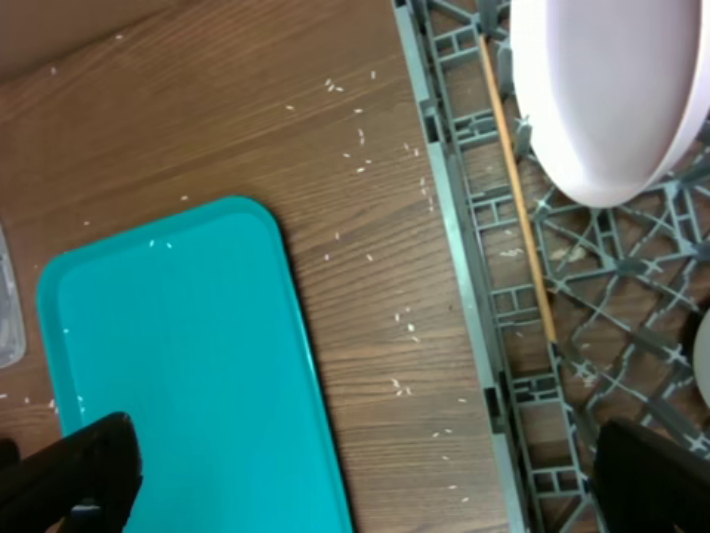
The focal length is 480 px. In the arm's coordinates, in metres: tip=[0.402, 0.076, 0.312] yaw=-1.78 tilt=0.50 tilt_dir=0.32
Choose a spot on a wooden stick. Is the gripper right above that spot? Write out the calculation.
Wooden stick: at (482, 42)
Spot straight below the gripper: (459, 318)
Gap right in the picture ≈ 0.012 m
Gap up in the picture ≈ 0.209 m
Picture right, in the arm's axes = (cos(yaw), sin(yaw)) = (cos(-1.78), sin(-1.78)) = (-0.208, -0.978)
Picture up, in the arm's axes = (-sin(yaw), cos(yaw)) = (0.978, -0.208)
Move = gap right * picture right + gap up * picture up = 0.012 * (-0.208, -0.978) + 0.209 * (0.978, -0.208) = (0.202, -0.055) m
New position = tip + move = (0.402, 0.076) + (0.202, -0.055) = (0.604, 0.021) m
Distance to move = sqrt(0.202^2 + (-0.055)^2) = 0.209 m
Lined up (within 0.02 m)? 0.209 >= 0.02, so no
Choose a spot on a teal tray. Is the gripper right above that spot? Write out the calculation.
Teal tray: at (173, 333)
Spot straight below the gripper: (459, 318)
Gap right in the picture ≈ -0.293 m
Gap up in the picture ≈ -0.038 m
Picture right, in the arm's axes = (cos(yaw), sin(yaw)) = (cos(-1.78), sin(-1.78)) = (-0.208, -0.978)
Picture up, in the arm's axes = (-sin(yaw), cos(yaw)) = (0.978, -0.208)
Move = gap right * picture right + gap up * picture up = -0.293 * (-0.208, -0.978) + (-0.038) * (0.978, -0.208) = (0.024, 0.294) m
New position = tip + move = (0.402, 0.076) + (0.024, 0.294) = (0.426, 0.370) m
Distance to move = sqrt(0.024^2 + 0.294^2) = 0.295 m
Lined up (within 0.02 m)? 0.295 >= 0.02, so no
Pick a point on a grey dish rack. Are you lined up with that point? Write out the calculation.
Grey dish rack: at (644, 258)
Spot straight below the gripper: (459, 318)
Gap right in the picture ≈ 0.129 m
Gap up in the picture ≈ 0.040 m
Picture right, in the arm's axes = (cos(yaw), sin(yaw)) = (cos(-1.78), sin(-1.78)) = (-0.208, -0.978)
Picture up, in the arm's axes = (-sin(yaw), cos(yaw)) = (0.978, -0.208)
Move = gap right * picture right + gap up * picture up = 0.129 * (-0.208, -0.978) + 0.040 * (0.978, -0.208) = (0.012, -0.134) m
New position = tip + move = (0.402, 0.076) + (0.012, -0.134) = (0.414, -0.058) m
Distance to move = sqrt(0.012^2 + (-0.134)^2) = 0.135 m
Lined up (within 0.02 m)? 0.135 >= 0.02, so no
